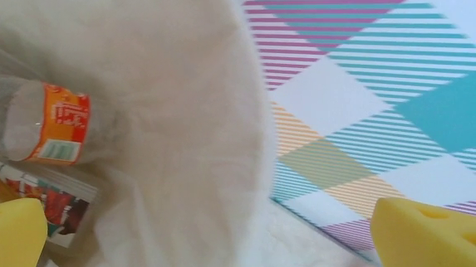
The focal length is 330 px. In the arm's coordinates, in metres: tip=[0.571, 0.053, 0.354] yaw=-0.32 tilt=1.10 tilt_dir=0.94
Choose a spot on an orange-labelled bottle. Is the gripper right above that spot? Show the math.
Orange-labelled bottle: pixel (27, 120)
Spot straight below the gripper: (70, 265)
Offset right in the image ~ -0.054 m
Offset up in the image ~ 0.087 m
Image right, in the arm's axes = (cos(yaw), sin(yaw)) = (cos(-0.32), sin(-0.32)) = (0.949, -0.315)
Image up, in the arm's axes = (-sin(yaw), cos(yaw)) = (0.315, 0.949)
Move = offset right * image right + offset up * image up = -0.054 * (0.949, -0.315) + 0.087 * (0.315, 0.949) = (-0.024, 0.100) m
Target = tip + move = (0.571, 0.053) + (-0.024, 0.100) = (0.547, 0.153) m
Length of the move = sqrt((-0.024)**2 + 0.100**2) = 0.103 m
Lined up (within 0.02 m)? 0.103 >= 0.02, so no
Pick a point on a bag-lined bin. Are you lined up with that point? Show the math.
Bag-lined bin: pixel (185, 75)
Spot straight below the gripper: (70, 265)
Offset right in the image ~ 0.030 m
Offset up in the image ~ 0.107 m
Image right, in the arm's axes = (cos(yaw), sin(yaw)) = (cos(-0.32), sin(-0.32)) = (0.949, -0.315)
Image up, in the arm's axes = (-sin(yaw), cos(yaw)) = (0.315, 0.949)
Move = offset right * image right + offset up * image up = 0.030 * (0.949, -0.315) + 0.107 * (0.315, 0.949) = (0.062, 0.092) m
Target = tip + move = (0.571, 0.053) + (0.062, 0.092) = (0.633, 0.145) m
Length of the move = sqrt(0.062**2 + 0.092**2) = 0.111 m
Lined up (within 0.02 m)? 0.111 >= 0.02, so no
